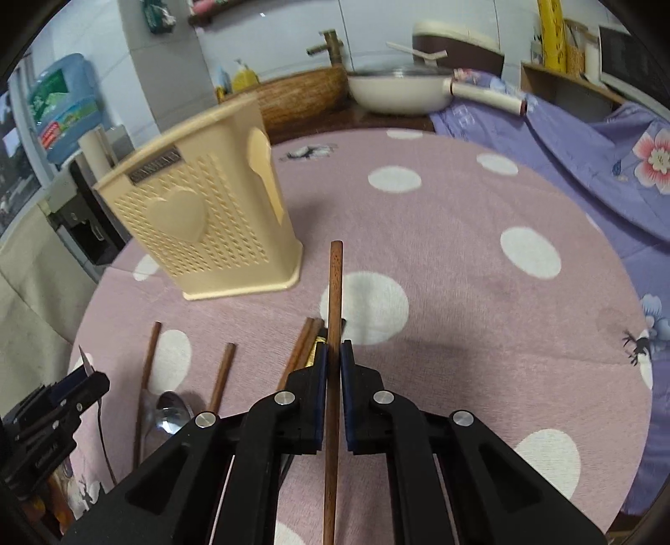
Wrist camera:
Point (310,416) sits 2.9 inches from the camera.
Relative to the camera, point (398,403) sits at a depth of 3.0 inches.
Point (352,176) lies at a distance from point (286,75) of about 31.6 inches.
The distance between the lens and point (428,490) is 1.6 inches.
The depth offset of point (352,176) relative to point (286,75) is -16.2 inches.
